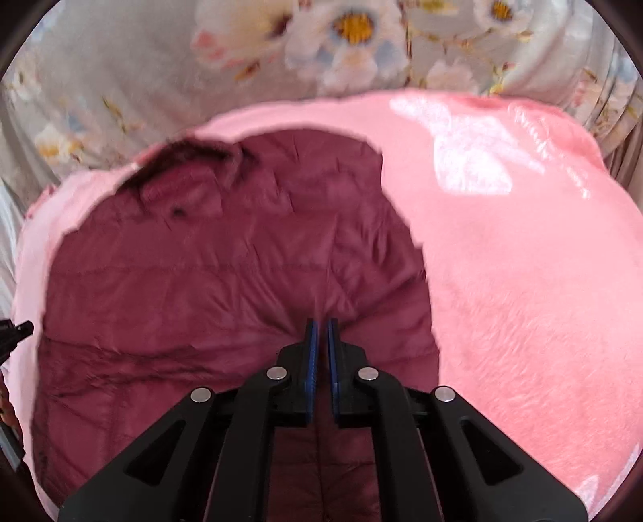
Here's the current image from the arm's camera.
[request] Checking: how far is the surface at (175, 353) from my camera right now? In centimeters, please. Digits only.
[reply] 14.3
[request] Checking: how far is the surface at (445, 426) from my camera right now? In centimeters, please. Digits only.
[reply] 5.0
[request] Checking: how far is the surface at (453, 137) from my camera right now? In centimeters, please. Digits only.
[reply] 29.2
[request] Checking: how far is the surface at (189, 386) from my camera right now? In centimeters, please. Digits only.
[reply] 13.6
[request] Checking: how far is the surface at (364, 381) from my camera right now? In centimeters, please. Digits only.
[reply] 7.3
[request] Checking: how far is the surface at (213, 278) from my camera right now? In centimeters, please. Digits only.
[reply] 17.3
